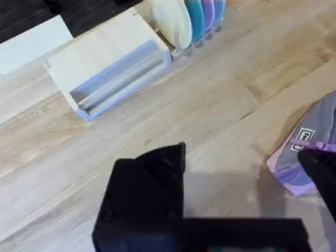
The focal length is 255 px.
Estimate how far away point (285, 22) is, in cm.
49.6
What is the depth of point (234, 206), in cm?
40.2
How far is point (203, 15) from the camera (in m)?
0.414
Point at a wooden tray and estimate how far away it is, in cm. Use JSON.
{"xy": [107, 66], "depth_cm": 42.2}
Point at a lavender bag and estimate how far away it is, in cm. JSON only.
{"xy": [328, 140], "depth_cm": 33.6}
